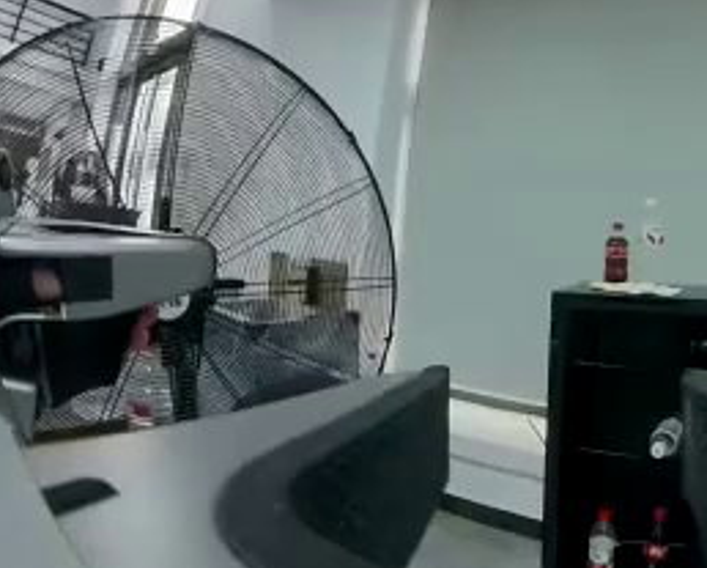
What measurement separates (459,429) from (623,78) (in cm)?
162.5

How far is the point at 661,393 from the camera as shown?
75.8 cm

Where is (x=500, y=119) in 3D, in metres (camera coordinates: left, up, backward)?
(-0.612, 0.734, -1.687)

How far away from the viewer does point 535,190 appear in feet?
5.215

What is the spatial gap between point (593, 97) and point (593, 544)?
1585 mm

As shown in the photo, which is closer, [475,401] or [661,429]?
[661,429]

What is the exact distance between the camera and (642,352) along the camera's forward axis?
30.72 inches

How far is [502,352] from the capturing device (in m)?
1.771

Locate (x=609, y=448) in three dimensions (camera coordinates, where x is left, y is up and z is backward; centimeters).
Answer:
(-55.9, -43.1, -86.1)

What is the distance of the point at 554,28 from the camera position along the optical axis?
4.765ft

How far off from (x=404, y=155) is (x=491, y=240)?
2.161ft

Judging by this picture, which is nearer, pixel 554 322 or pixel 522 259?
pixel 554 322

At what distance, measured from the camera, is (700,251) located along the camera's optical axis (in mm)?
1124

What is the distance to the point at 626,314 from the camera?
74.8cm

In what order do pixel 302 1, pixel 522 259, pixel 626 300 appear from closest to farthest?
1. pixel 626 300
2. pixel 522 259
3. pixel 302 1

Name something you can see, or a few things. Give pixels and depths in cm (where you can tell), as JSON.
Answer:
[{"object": "fridge", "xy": [615, 344], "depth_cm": 82.1}, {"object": "clear bottle", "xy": [667, 440]}]

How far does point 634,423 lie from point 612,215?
89.4cm

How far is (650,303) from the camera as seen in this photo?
0.681 m
